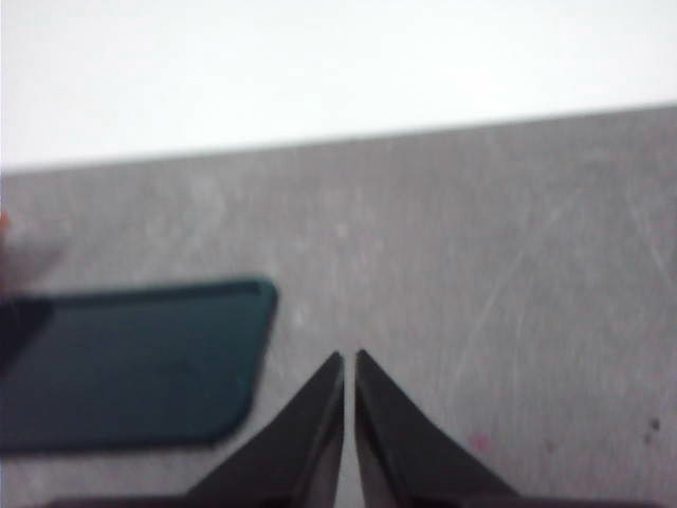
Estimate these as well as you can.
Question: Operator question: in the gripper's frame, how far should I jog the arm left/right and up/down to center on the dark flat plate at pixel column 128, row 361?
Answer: Left 0.162 meters and down 0.132 meters.

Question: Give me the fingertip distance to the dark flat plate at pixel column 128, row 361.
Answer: 0.288 meters.

